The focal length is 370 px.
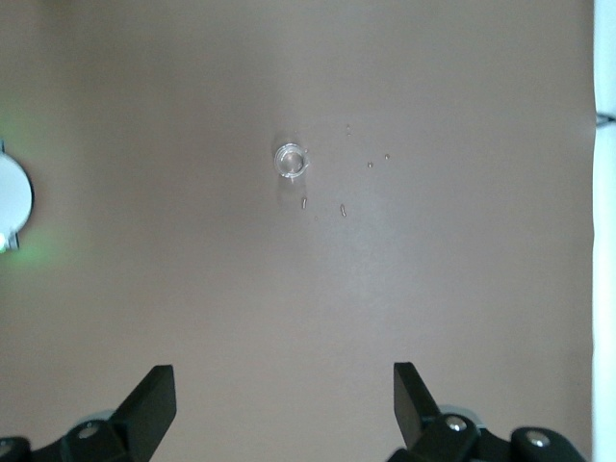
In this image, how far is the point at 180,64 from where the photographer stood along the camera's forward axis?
61.8 cm

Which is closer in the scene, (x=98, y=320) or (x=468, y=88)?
(x=468, y=88)

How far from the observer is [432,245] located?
645 mm

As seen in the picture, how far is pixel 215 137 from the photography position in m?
0.630

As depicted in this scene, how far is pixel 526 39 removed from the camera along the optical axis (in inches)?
23.72

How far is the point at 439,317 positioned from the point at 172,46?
25.64 inches

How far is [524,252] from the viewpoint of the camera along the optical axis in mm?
644

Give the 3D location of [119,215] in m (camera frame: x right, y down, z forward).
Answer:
(-0.334, -0.030, 0.649)

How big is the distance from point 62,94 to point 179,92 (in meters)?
0.202

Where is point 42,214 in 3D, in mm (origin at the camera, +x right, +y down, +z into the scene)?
(-472, -32, 651)

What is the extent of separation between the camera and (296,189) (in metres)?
0.638

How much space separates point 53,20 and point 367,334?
753mm

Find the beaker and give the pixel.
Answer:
(291,160)

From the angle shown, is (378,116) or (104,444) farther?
(378,116)

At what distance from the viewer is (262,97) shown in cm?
62.2

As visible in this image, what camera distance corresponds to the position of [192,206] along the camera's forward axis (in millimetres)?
645

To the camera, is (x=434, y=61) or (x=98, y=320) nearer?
(x=434, y=61)

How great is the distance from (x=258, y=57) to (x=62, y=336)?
0.609m
